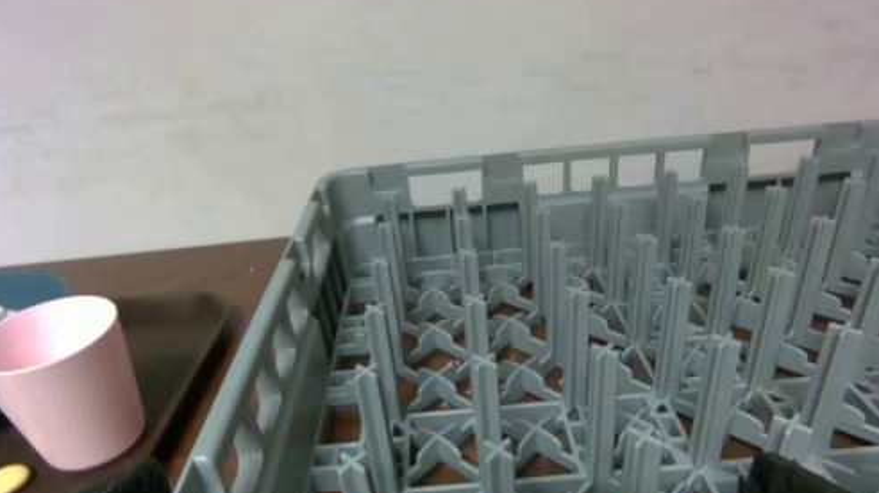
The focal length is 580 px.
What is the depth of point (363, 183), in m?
0.479
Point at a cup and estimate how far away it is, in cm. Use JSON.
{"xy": [59, 404], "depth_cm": 30.8}
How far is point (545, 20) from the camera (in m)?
0.527
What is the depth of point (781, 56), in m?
0.552
